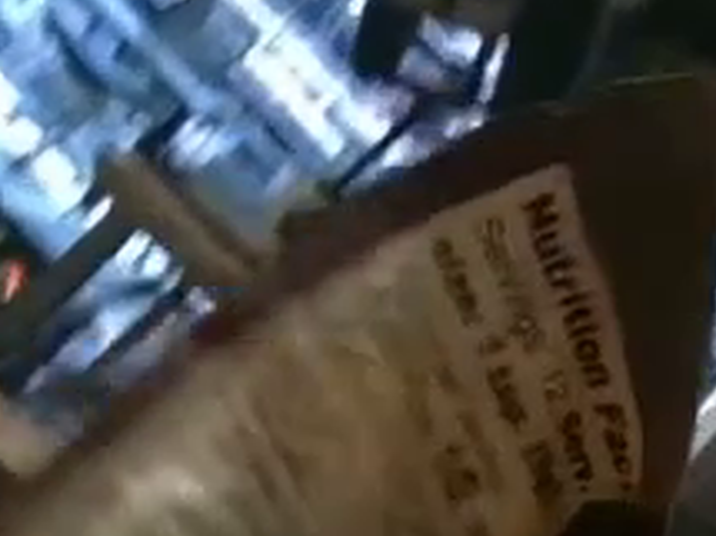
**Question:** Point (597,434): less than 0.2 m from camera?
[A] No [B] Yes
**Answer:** [B]

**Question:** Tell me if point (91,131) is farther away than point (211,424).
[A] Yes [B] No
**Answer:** [A]

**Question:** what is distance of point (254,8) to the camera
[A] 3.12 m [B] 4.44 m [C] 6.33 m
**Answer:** [B]

